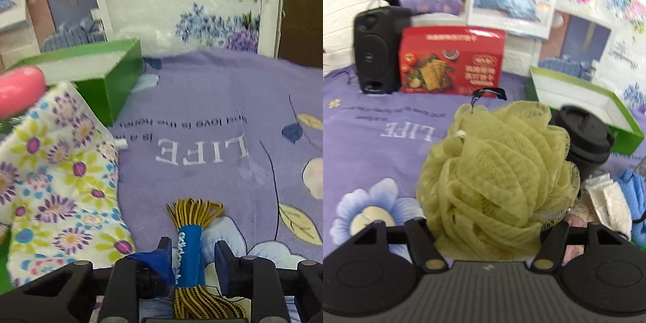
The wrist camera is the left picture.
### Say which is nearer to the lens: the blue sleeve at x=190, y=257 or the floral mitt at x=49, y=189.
the blue sleeve

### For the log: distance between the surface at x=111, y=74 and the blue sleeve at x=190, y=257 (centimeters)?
26.8 cm

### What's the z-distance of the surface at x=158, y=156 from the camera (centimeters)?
29.6 cm

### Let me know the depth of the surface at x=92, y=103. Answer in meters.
0.340 m

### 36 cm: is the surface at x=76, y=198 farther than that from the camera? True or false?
false

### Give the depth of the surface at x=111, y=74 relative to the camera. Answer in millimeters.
341 mm

